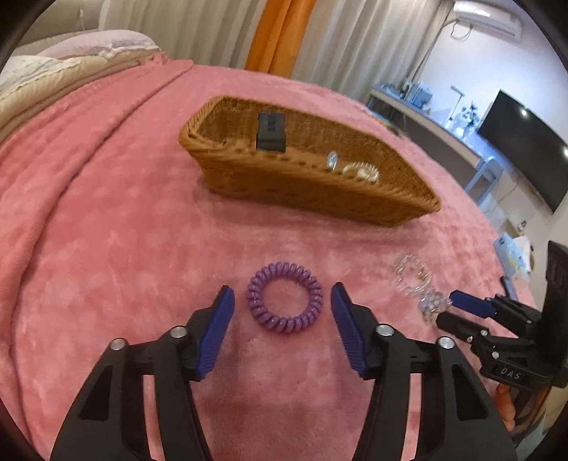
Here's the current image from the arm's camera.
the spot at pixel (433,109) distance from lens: 1.59 meters.
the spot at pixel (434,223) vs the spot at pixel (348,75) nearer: The spot at pixel (434,223).
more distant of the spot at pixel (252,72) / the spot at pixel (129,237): The spot at pixel (252,72).
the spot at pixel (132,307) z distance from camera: 0.11 meters.
